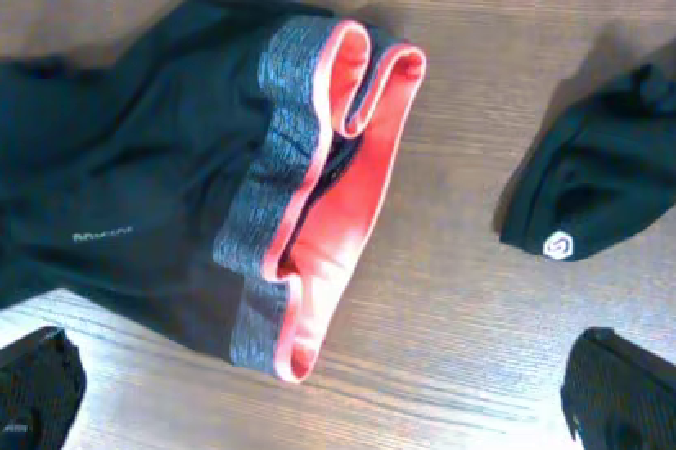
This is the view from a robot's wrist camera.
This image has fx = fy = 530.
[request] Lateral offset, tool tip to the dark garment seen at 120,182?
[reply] left by 5.4 inches
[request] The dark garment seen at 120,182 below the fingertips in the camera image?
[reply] no
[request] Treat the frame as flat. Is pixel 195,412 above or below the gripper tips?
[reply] below
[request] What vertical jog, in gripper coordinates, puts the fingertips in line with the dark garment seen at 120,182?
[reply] down by 3.5 inches
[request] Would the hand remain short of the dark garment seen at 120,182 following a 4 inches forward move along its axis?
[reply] yes
